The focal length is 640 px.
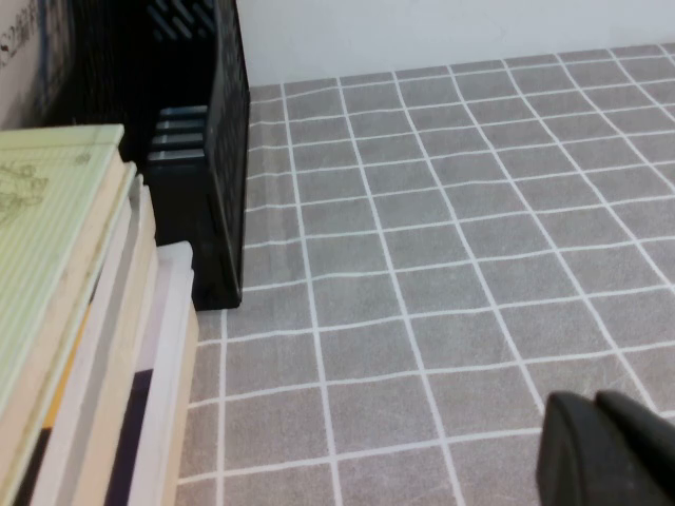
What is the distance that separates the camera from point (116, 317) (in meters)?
0.234

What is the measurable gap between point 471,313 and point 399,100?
23.3cm

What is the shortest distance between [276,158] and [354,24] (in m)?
0.140

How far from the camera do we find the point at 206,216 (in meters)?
0.302

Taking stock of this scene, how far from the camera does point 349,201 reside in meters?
0.412

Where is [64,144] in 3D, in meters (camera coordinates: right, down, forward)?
(-0.104, -0.047, 0.247)

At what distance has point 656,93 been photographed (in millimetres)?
499

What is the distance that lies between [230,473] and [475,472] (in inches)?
4.04

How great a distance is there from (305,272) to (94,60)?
174 millimetres

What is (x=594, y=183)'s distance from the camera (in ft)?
1.363

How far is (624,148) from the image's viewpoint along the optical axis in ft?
1.461

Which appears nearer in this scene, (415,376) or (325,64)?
(415,376)

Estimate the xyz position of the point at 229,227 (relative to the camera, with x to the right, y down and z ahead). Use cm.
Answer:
(-5.4, -2.0, 32.2)

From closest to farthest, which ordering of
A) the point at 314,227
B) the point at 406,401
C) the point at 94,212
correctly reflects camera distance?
the point at 94,212, the point at 406,401, the point at 314,227

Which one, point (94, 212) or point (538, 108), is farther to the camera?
point (538, 108)

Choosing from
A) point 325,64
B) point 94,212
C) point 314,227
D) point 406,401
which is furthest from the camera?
point 325,64

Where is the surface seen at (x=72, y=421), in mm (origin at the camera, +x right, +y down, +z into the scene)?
(-79, 46, 194)

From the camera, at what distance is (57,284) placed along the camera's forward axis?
0.630 ft

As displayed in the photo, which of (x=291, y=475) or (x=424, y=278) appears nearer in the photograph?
(x=291, y=475)

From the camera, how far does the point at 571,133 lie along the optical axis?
0.462 m

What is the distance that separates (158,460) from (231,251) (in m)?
0.120

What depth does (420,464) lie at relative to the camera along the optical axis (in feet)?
0.893

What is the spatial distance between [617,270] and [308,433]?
196mm
